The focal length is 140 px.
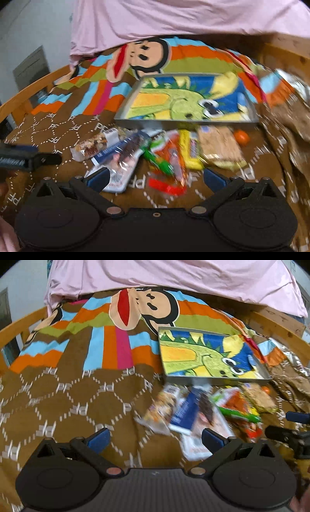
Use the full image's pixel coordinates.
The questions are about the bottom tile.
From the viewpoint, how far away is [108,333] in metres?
0.41

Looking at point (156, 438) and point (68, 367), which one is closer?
point (156, 438)

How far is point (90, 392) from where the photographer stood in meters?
0.27

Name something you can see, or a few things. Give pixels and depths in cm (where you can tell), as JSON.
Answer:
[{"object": "shallow grey tray", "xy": [217, 378], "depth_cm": 33.5}, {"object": "brown patterned bedspread", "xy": [57, 403], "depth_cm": 22.0}, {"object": "wooden bed rail", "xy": [17, 327]}]

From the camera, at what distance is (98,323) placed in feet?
1.39

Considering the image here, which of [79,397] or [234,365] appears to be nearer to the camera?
[79,397]

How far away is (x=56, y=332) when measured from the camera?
0.38m

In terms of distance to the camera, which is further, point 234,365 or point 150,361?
point 234,365

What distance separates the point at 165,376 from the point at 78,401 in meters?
0.20

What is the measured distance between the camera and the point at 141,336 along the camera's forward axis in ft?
1.34

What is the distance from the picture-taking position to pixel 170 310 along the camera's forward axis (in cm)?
51.4

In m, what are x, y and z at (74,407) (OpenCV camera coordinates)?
(-0.149, 0.024, 0.233)

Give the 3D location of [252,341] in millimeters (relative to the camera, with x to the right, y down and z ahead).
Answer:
(420, -235, 496)

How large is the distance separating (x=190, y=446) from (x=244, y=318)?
2.780 ft

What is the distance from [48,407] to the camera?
7.97 inches

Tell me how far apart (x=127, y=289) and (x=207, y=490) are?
0.72 meters

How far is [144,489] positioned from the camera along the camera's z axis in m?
0.05

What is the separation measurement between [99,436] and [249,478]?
10.9 cm
